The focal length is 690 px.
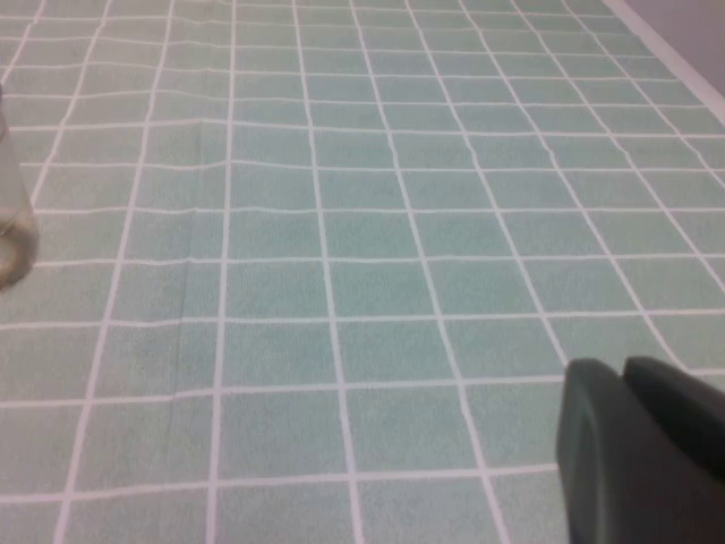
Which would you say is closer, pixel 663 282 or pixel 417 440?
pixel 417 440

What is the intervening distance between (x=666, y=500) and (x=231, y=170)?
348 mm

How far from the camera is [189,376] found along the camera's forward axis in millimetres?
281

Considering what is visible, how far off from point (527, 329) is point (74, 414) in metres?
0.195

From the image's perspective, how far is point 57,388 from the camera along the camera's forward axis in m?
0.273

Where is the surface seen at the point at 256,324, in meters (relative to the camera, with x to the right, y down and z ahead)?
(-0.046, 0.017, 0.306)

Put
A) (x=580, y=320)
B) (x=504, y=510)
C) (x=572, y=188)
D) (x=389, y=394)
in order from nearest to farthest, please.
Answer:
1. (x=504, y=510)
2. (x=389, y=394)
3. (x=580, y=320)
4. (x=572, y=188)

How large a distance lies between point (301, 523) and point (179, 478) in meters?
0.047

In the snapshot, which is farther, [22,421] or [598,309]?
[598,309]

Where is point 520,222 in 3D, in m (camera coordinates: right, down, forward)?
(0.087, -0.035, 0.377)

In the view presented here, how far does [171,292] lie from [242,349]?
0.161 ft

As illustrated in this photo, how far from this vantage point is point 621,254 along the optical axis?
1.191 ft

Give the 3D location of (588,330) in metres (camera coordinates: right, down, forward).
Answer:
(0.105, 0.020, 0.319)

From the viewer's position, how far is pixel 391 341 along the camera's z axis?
304mm

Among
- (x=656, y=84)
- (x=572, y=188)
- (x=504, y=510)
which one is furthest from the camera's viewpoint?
(x=656, y=84)

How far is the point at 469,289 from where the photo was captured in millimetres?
334

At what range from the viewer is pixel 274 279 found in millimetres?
328

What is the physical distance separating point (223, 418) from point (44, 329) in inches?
3.62

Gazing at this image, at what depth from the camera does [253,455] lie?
0.256m

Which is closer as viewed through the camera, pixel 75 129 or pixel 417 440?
pixel 417 440

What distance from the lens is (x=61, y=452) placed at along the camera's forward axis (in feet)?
0.825

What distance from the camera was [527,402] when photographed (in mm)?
285

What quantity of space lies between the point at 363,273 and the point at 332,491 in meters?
0.120
